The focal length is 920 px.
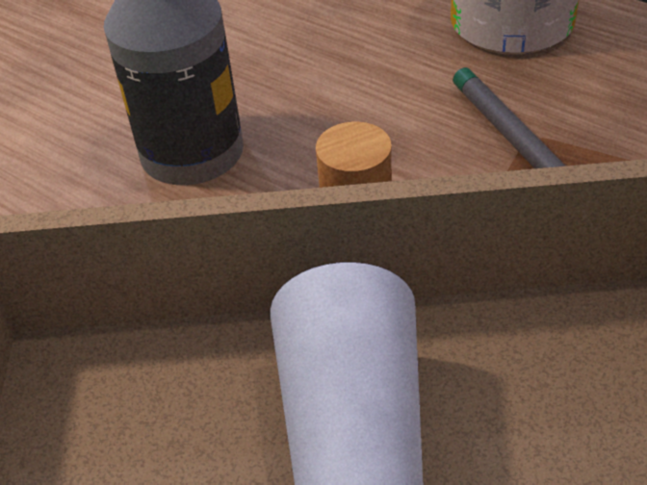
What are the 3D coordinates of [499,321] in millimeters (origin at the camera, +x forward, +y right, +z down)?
(462, 88, 40)

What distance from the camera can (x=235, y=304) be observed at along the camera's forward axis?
0.471 metres

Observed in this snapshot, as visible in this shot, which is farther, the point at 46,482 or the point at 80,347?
the point at 80,347

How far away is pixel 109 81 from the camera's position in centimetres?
63.2

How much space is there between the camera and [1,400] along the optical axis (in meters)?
0.448

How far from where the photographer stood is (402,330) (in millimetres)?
396

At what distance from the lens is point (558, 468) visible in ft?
1.327

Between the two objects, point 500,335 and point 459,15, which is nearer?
point 500,335

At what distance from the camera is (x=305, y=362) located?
38.1cm

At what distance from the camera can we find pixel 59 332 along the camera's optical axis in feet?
1.559

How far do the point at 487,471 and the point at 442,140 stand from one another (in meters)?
0.229

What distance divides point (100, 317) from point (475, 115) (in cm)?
26.3

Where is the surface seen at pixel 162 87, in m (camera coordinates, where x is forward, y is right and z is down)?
(0.501, -0.088, -0.084)

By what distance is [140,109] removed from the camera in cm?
51.8

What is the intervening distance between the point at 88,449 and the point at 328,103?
278 mm

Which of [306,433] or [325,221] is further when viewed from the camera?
[325,221]

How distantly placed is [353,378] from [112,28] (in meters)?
0.245
